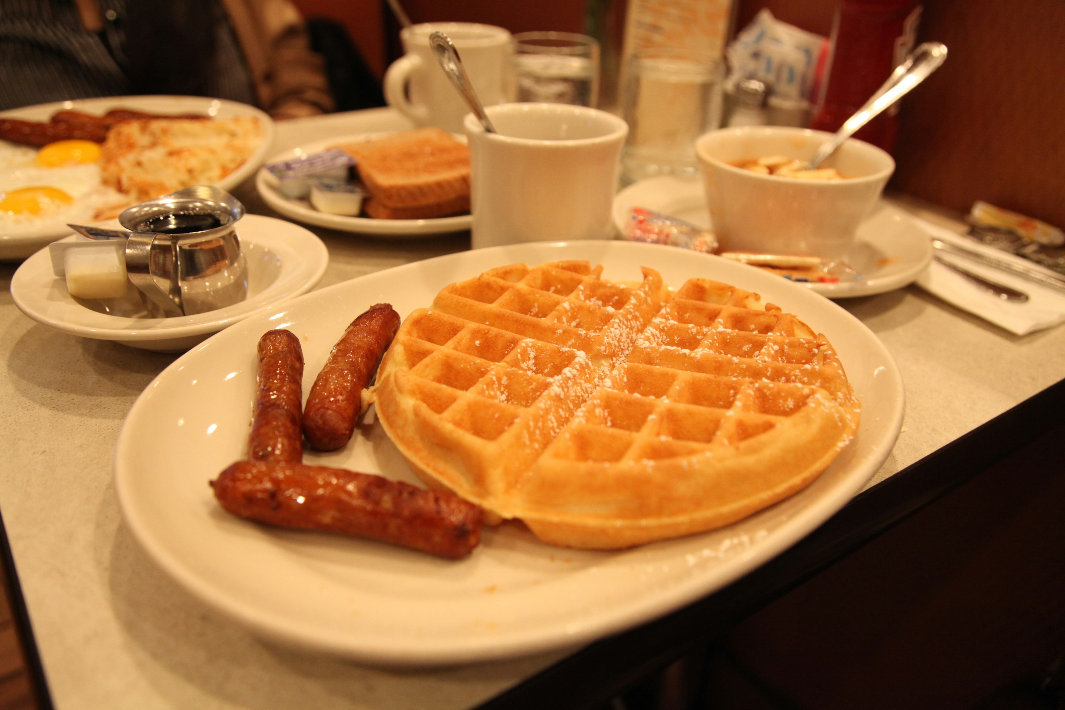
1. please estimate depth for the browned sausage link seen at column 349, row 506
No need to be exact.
roughly 10 in
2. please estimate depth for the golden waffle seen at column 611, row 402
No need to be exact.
roughly 13 in
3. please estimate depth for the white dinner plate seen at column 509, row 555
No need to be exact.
roughly 11 in
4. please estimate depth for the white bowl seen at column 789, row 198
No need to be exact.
roughly 18 in
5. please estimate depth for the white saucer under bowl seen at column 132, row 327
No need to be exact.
roughly 14 in
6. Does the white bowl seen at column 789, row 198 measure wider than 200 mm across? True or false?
false
